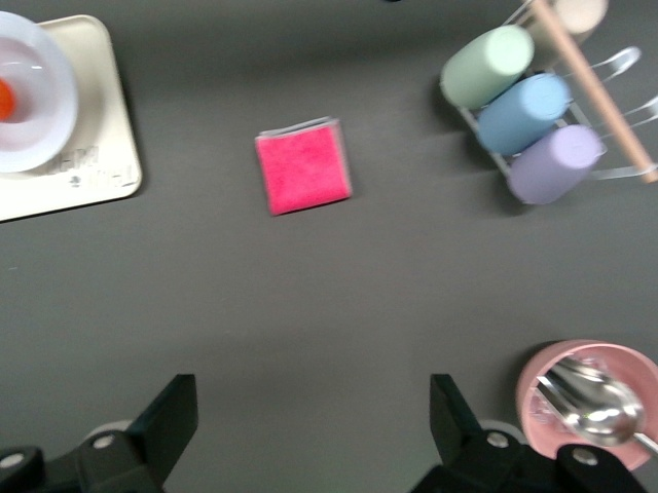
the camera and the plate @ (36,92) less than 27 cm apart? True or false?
False
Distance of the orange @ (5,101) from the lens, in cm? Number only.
56.6
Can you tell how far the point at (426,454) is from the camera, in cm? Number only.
63.8
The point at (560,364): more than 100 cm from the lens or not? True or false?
False
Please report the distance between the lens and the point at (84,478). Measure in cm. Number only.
9.5
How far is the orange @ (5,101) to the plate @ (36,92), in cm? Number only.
4.4
